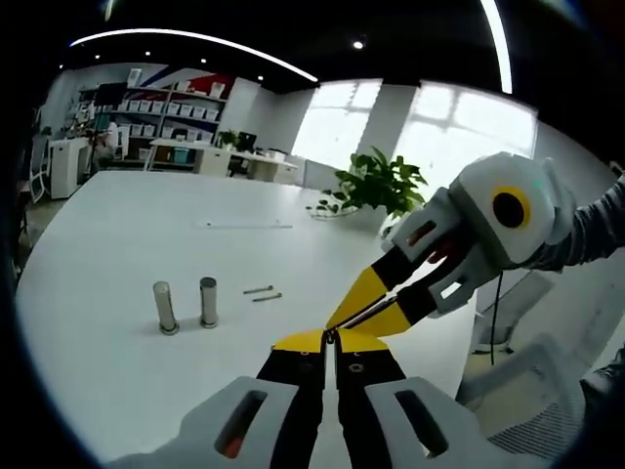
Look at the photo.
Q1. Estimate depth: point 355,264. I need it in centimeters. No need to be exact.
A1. The camera is 53 centimeters from point 355,264.

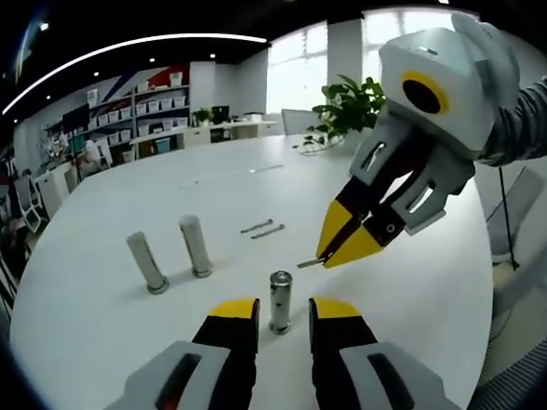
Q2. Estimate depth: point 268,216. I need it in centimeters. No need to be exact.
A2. The camera is 31 centimeters from point 268,216.

